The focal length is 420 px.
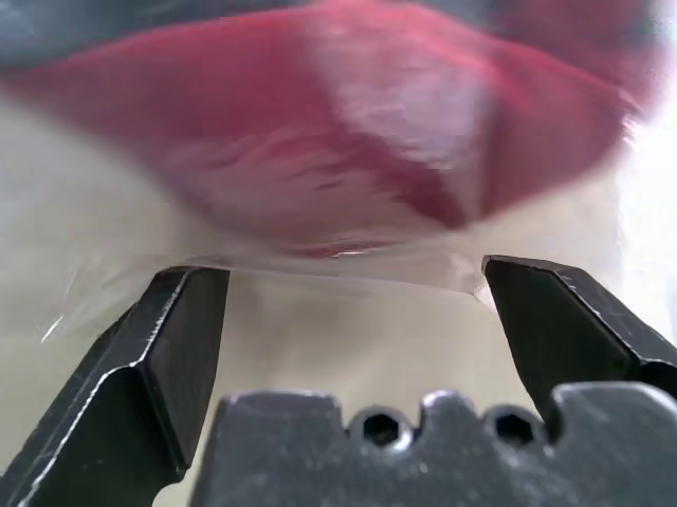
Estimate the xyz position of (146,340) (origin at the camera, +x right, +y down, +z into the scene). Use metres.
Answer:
(-0.028, 0.013, 0.061)

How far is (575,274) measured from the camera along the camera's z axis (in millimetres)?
77

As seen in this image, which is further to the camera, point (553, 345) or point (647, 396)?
point (553, 345)

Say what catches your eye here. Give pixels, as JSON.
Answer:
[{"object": "red cap", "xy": [349, 160]}]

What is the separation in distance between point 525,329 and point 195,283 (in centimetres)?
6.7

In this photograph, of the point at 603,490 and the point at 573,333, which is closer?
the point at 603,490

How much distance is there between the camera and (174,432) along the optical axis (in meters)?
0.07

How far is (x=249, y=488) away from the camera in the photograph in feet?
0.14

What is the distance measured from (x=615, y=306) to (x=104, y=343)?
0.269 ft

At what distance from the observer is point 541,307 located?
0.08 metres

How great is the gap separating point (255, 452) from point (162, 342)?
2.5cm

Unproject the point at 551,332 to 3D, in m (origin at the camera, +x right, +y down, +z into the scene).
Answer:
(0.041, 0.015, 0.077)

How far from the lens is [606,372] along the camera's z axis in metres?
0.06

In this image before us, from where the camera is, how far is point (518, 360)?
91mm

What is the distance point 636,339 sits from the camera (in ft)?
0.20

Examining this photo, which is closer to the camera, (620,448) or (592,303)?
(620,448)

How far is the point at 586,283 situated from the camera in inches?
2.90

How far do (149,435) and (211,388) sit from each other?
20 millimetres
